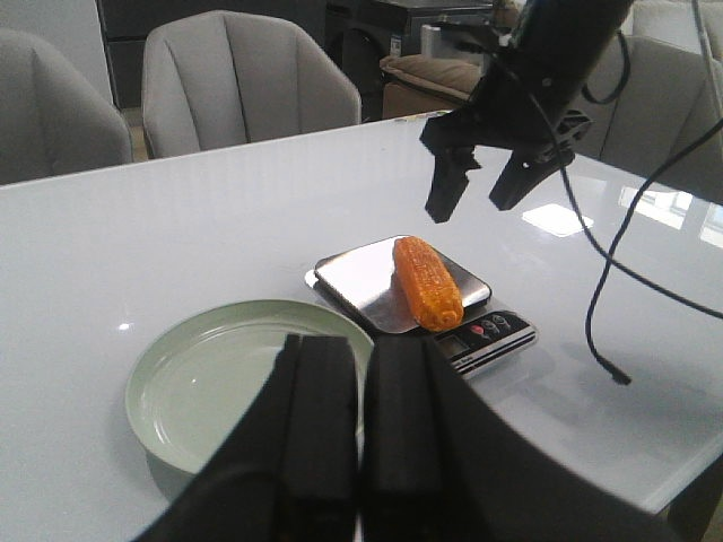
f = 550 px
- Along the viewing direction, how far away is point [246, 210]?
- ~74.9 centimeters.
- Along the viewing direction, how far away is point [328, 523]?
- ~7.2 centimeters.
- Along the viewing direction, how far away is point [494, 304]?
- ~53.9 centimeters.
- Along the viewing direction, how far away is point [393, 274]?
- ~55.2 centimeters.
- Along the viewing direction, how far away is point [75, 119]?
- ~100.7 centimeters.
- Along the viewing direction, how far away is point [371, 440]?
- ~8.5 centimeters.
